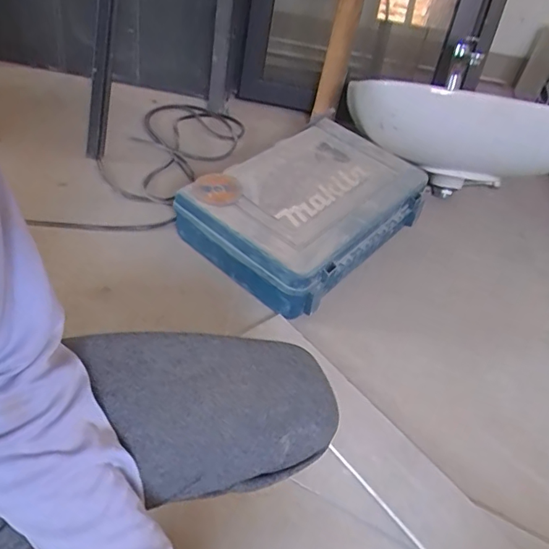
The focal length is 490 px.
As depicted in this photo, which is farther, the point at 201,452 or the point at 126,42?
the point at 126,42

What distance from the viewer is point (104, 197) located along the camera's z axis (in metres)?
0.978

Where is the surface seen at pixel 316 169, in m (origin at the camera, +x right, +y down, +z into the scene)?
(0.080, -0.202, 0.936)

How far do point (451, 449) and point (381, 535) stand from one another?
17.4 centimetres

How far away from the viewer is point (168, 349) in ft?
1.378

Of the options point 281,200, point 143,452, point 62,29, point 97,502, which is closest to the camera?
point 97,502

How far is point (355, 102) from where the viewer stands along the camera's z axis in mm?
1052

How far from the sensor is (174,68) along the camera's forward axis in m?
1.164

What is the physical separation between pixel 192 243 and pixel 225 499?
45.0 centimetres

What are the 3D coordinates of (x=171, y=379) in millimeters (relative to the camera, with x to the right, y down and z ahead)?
(-84, 86, 398)

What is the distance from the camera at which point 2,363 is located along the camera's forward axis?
0.307 m

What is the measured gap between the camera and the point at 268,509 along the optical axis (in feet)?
2.051

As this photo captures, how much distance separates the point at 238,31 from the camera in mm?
1098

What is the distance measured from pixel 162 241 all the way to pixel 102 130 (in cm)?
29.7

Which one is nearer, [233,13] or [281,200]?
[281,200]

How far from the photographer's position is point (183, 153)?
3.473 ft

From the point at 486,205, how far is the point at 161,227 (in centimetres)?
72.0

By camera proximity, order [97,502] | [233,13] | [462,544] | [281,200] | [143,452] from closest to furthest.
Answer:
[97,502], [143,452], [462,544], [281,200], [233,13]

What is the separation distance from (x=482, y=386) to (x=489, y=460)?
0.396ft

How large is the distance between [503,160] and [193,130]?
66.0 cm

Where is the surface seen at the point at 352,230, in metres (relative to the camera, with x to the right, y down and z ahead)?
(0.134, -0.076, 0.844)

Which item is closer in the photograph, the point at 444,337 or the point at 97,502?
the point at 97,502

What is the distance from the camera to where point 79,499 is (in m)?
0.320
